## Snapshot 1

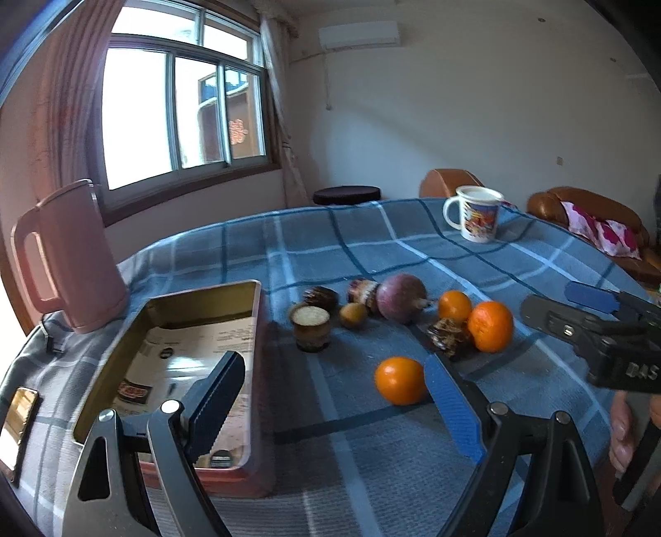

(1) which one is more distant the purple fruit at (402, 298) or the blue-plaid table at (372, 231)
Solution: the blue-plaid table
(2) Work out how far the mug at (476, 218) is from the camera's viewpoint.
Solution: roughly 419 millimetres
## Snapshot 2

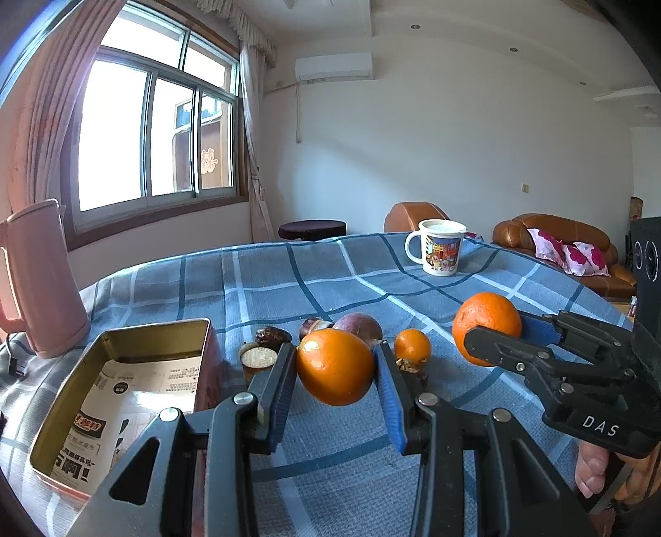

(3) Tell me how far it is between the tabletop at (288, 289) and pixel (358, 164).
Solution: roughly 2349 millimetres
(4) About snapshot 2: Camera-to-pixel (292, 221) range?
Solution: roughly 2700 millimetres
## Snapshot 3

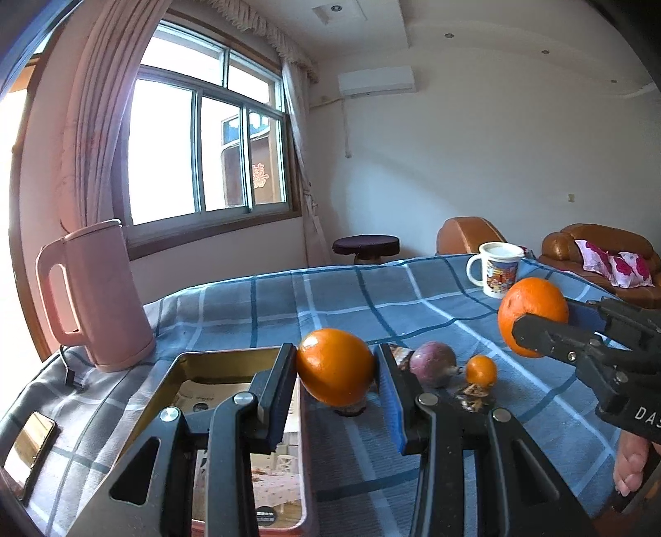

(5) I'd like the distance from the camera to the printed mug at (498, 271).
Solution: roughly 420 millimetres
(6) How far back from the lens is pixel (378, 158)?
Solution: roughly 2382 millimetres
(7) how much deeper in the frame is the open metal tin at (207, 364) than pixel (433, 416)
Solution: roughly 198 millimetres
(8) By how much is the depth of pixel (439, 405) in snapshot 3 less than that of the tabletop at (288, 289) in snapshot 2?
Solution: 341 millimetres
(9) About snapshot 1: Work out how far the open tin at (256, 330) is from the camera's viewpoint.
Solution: roughly 186 millimetres
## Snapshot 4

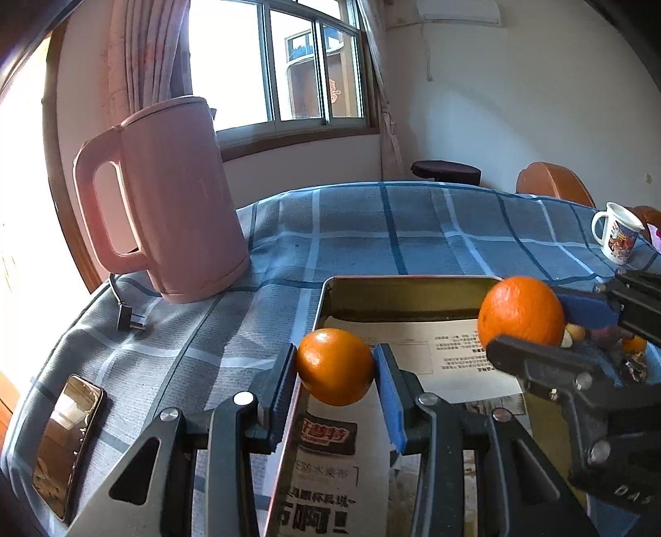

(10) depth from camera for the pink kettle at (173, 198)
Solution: roughly 216 millimetres
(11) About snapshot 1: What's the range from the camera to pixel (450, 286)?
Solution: roughly 301 millimetres
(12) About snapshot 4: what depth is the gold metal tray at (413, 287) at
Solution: roughly 198 millimetres
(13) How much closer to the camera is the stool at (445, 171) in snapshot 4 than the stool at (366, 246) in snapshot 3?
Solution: 408 millimetres
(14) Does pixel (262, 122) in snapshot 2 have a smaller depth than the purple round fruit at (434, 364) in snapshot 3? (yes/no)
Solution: no
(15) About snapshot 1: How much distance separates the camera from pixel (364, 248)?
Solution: roughly 433 millimetres
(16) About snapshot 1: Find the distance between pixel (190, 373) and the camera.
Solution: roughly 203 millimetres
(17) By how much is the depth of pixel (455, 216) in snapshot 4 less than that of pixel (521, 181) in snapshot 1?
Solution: 1622 millimetres
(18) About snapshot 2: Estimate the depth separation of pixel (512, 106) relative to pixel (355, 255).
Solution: roughly 1278 millimetres
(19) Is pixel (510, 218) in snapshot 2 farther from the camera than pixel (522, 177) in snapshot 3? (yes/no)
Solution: yes
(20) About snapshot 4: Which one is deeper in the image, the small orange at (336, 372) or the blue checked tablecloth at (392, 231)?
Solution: the blue checked tablecloth
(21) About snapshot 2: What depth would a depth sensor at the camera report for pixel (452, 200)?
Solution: roughly 2358 millimetres
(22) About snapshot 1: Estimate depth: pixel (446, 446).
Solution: roughly 130 millimetres
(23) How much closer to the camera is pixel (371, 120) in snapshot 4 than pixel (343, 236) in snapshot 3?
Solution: 810 millimetres
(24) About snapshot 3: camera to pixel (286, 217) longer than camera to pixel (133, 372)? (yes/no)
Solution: yes
